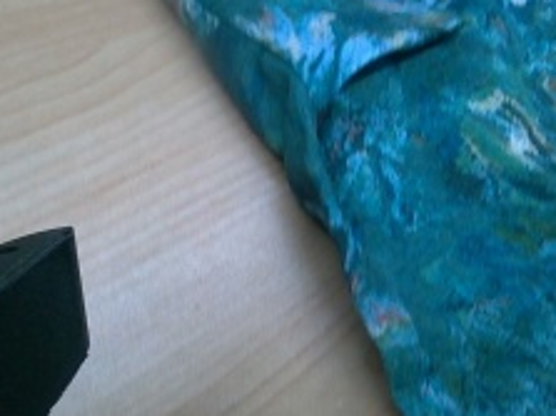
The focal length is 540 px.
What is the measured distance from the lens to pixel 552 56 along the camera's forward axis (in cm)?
18.9

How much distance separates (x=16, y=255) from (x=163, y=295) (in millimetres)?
63

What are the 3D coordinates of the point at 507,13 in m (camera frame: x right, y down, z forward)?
(0.084, -0.071, 0.196)

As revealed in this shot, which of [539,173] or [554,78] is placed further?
[554,78]

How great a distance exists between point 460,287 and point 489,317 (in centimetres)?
1.1

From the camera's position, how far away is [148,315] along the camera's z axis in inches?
5.23

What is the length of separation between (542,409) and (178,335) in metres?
0.088

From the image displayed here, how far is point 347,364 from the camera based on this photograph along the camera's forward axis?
0.129 m

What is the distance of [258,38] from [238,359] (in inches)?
3.45

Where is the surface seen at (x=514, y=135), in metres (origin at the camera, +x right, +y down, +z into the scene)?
(0.072, -0.022, 0.163)

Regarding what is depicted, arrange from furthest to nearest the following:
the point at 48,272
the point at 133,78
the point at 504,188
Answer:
the point at 133,78
the point at 504,188
the point at 48,272

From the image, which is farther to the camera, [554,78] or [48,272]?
[554,78]

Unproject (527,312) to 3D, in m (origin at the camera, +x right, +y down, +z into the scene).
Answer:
(0.064, 0.027, 0.136)

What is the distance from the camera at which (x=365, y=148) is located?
155 mm

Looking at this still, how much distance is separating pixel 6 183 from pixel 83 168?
0.021 meters

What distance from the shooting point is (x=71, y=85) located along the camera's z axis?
169 millimetres

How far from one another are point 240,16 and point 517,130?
0.297ft

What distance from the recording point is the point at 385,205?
0.151 meters

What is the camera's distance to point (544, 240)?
0.145 meters

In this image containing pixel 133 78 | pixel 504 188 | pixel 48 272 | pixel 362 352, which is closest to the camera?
pixel 48 272

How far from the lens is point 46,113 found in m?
0.163

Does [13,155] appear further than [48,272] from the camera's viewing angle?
Yes

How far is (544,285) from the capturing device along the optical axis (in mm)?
141
